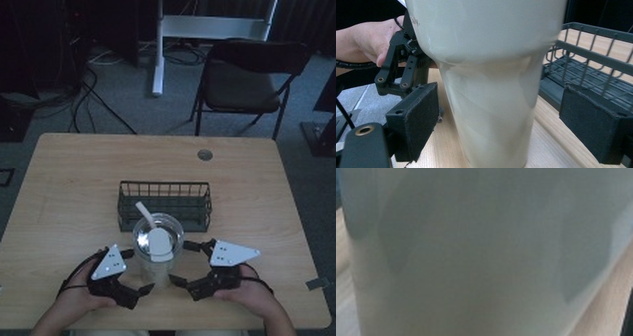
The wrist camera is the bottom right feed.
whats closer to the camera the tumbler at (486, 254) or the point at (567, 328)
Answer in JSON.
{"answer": "tumbler at (486, 254)"}

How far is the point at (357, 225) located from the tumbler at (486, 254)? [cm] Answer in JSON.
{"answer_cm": 3.5}

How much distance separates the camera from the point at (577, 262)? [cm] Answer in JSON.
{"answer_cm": 8.5}

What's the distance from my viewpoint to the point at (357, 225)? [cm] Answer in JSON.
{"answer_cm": 8.7}

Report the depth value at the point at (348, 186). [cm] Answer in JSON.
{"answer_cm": 8.3}

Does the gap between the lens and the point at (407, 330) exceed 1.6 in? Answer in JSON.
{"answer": true}

